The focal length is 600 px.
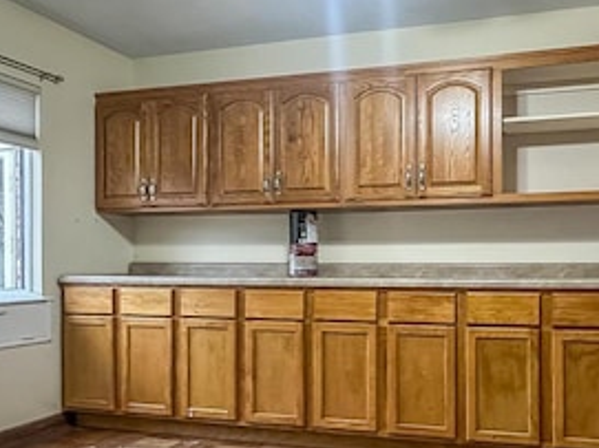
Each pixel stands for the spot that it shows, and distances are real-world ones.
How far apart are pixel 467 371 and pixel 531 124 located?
55.3 inches

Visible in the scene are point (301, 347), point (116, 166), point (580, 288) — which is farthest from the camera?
point (116, 166)

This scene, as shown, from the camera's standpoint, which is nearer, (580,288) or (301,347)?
(580,288)

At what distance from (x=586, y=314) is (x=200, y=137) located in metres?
2.50

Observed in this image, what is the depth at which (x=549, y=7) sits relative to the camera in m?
3.29

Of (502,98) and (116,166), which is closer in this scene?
(502,98)

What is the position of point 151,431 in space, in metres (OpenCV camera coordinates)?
(-0.87, 1.27, 3.70)

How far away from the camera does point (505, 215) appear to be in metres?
3.47

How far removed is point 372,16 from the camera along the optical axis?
3.55 metres

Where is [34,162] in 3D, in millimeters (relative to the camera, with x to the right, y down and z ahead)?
(-1524, -347, 3774)

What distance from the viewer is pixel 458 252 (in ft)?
11.7

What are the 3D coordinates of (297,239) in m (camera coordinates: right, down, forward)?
(0.01, 0.11, 3.83)

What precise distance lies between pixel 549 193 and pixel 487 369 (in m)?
1.05

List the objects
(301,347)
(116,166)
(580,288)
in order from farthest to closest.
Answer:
(116,166)
(301,347)
(580,288)

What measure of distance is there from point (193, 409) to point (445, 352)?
1512 millimetres

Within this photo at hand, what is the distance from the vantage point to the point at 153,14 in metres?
3.64

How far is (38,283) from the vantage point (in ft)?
12.3

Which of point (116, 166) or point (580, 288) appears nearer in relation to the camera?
point (580, 288)

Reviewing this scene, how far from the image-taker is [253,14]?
358 centimetres

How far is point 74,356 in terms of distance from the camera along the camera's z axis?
12.6 ft

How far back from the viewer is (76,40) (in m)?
4.03

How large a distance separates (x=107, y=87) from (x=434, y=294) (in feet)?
8.69

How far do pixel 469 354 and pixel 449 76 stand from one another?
1.52 meters
